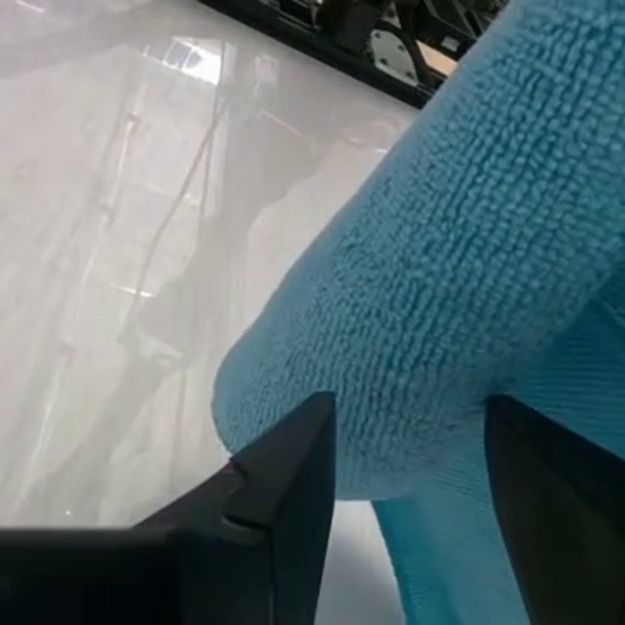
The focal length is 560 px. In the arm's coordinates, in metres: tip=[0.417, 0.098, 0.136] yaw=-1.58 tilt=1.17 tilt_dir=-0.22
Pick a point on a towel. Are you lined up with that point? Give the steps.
Towel: pixel (377, 349)
Going straight down, the gripper lands at: (417, 410)
Gap right in the image ~ -0.011 m
Gap up in the image ~ 0.008 m
Image right, in the arm's axes = (cos(yaw), sin(yaw)) = (cos(-1.58), sin(-1.58)) = (-0.009, -1.000)
Image up, in the arm's axes = (-sin(yaw), cos(yaw)) = (1.000, -0.009)
Move = gap right * image right + gap up * image up = -0.011 * (-0.009, -1.000) + 0.008 * (1.000, -0.009) = (0.008, 0.011) m
Goal = tip + move = (0.417, 0.098) + (0.008, 0.011) = (0.425, 0.109) m
Distance to move = sqrt(0.008**2 + 0.011**2) = 0.014 m
Lined up (within 0.02 m)? 0.014 < 0.02, so yes
